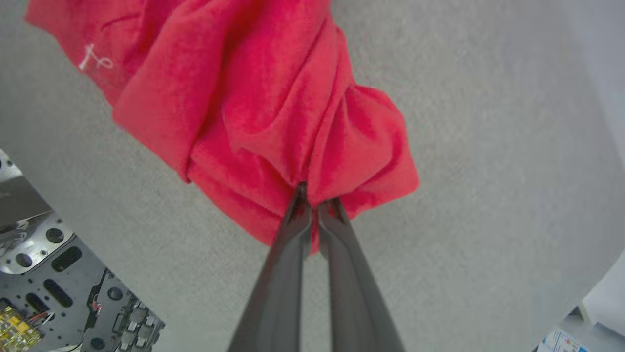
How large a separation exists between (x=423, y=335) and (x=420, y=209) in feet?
0.428

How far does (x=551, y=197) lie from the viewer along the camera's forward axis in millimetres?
236

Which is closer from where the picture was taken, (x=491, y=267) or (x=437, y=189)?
(x=437, y=189)

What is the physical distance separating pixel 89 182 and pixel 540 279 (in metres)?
0.442

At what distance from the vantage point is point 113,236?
0.605 feet

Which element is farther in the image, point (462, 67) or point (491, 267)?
point (491, 267)

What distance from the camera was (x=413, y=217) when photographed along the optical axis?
0.206 m

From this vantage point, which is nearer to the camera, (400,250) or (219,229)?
(219,229)

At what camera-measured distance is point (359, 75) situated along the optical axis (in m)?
0.181

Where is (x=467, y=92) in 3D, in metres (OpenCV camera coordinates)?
(0.134, -0.070, 0.201)

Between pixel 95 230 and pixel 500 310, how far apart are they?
0.390m

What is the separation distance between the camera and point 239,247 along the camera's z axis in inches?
7.49

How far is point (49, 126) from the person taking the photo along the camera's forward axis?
0.543 ft

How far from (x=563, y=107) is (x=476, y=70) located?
4.77 inches

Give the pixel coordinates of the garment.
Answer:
(274, 97)

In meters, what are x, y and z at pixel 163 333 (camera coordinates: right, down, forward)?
(-0.128, 0.138, 0.199)

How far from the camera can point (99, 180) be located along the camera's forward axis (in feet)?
0.577

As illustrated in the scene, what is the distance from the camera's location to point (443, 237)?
214mm
